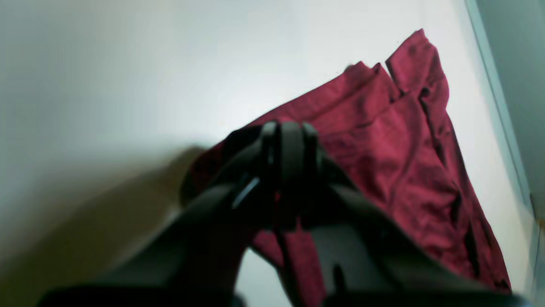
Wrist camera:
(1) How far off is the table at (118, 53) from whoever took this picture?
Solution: 5.3 in.
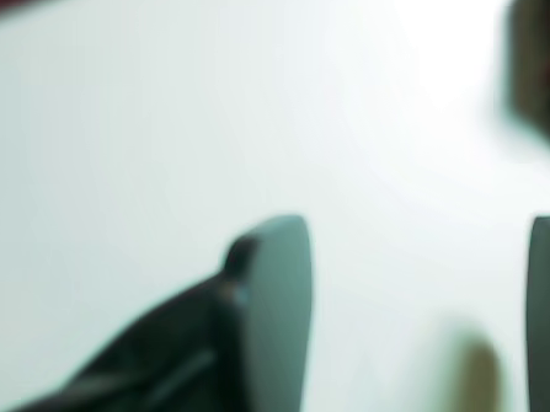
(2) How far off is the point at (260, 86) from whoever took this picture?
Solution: 6.0 in.
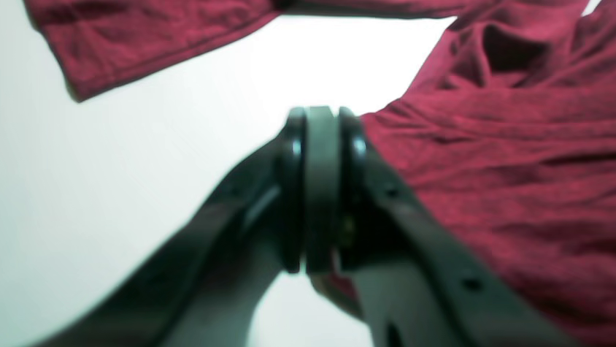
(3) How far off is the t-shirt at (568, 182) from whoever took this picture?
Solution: 7.8 in.
